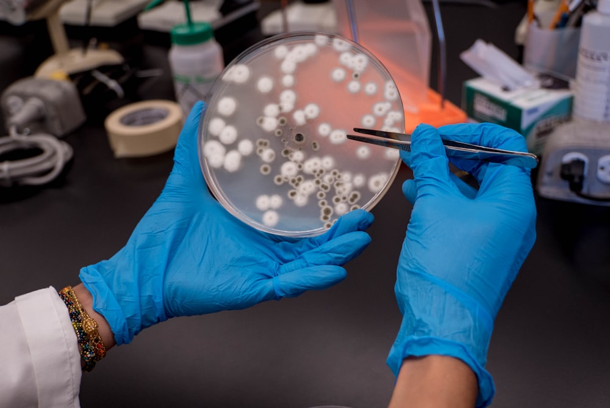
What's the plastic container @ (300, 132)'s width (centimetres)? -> ~16.4 cm
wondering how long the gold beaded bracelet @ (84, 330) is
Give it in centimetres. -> ~6.4 cm
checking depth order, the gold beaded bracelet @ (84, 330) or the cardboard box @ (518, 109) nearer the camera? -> the gold beaded bracelet
